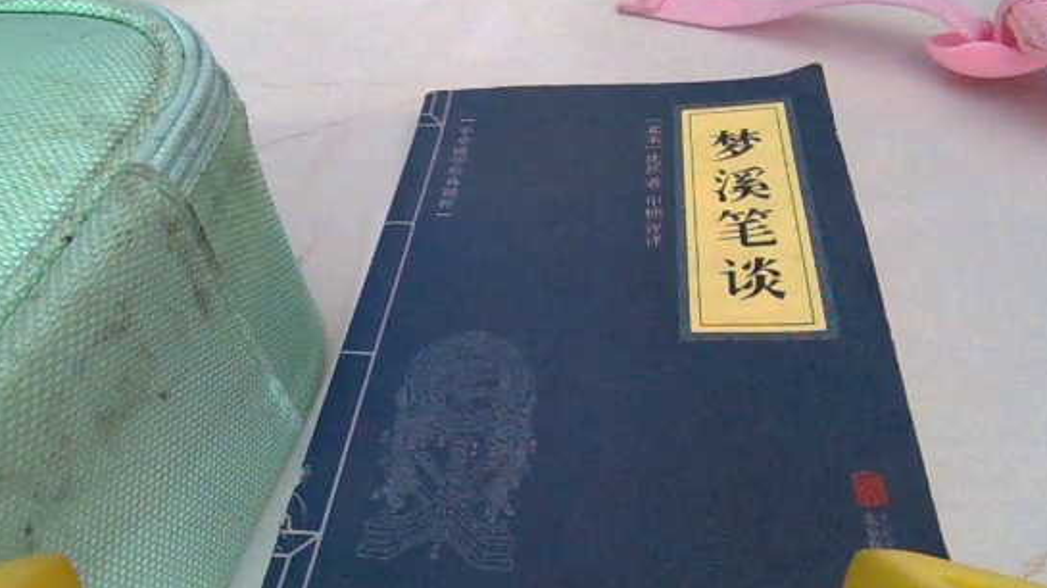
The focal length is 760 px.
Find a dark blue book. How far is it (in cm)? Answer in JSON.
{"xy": [613, 442], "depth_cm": 16.4}
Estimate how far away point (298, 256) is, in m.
0.23
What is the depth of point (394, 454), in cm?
17.2
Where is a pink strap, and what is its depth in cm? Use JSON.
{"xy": [1015, 45], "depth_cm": 22.7}
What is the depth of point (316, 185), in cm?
25.4
